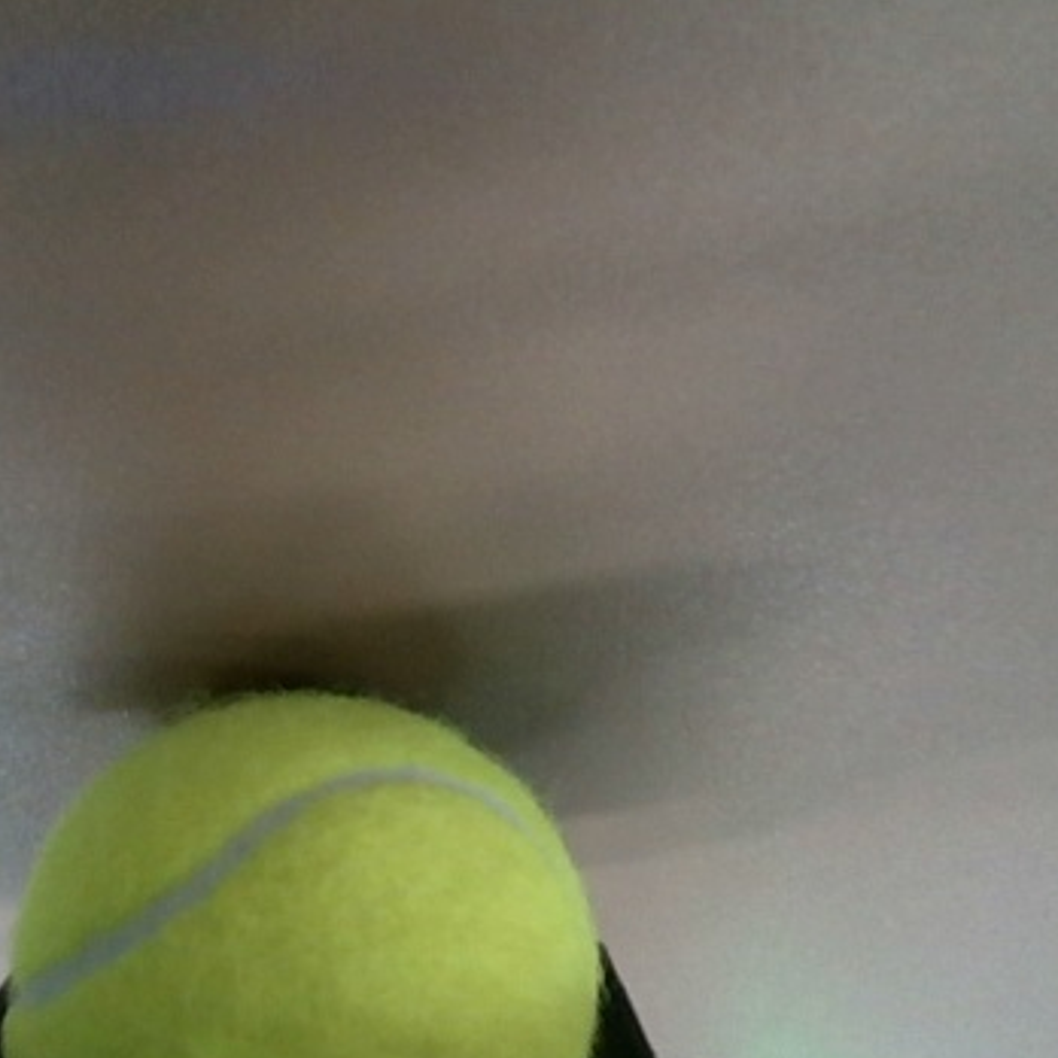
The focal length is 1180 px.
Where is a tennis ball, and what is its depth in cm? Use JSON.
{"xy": [308, 965], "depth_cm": 10.1}
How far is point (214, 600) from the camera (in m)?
0.126
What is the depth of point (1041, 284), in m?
0.101
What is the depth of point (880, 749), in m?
0.155
